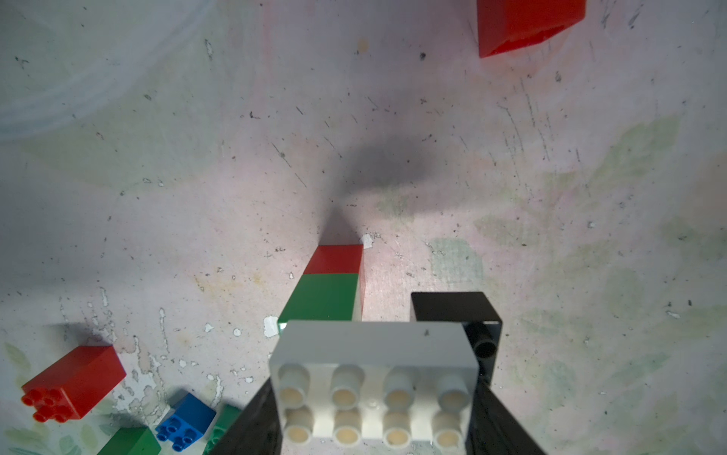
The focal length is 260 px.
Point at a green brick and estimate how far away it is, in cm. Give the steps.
Pixel: (326, 296)
Edges: (286, 304), (359, 293)
Apparent size = √((359 - 286)² + (304 - 293)²) = 74 px
True size ≈ 3.5 cm
Distance from the camera = focal length × true size / apparent size = 260 × 3.5 / 74 = 12.3 cm
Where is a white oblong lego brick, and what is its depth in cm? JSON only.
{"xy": [453, 394], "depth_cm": 7.0}
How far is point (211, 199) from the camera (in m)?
0.17
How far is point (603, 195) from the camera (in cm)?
16.1
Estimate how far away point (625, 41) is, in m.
0.14
